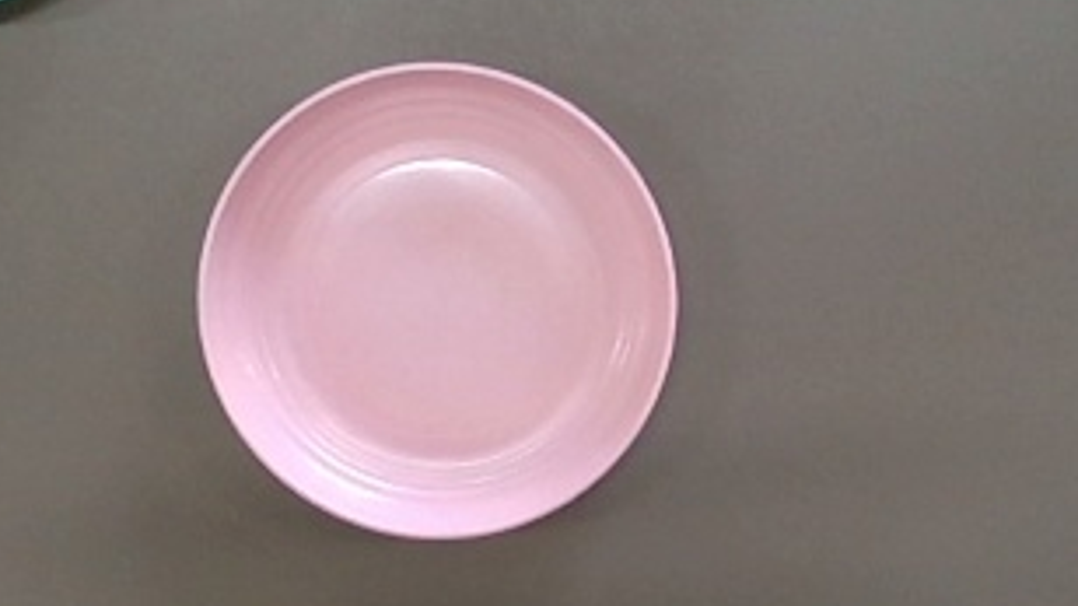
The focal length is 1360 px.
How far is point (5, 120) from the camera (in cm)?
58.0
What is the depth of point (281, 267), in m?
0.572
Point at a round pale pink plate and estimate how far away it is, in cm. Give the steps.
Pixel: (439, 271)
Endpoints: (437, 64), (437, 537)
Size in pixels = 537 - 64 = 473 px
Real size: about 19.7 cm
Depth = focal length * real size / size in pixels = 1360 * 19.7 / 473 = 56.6 cm
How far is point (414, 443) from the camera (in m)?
0.587
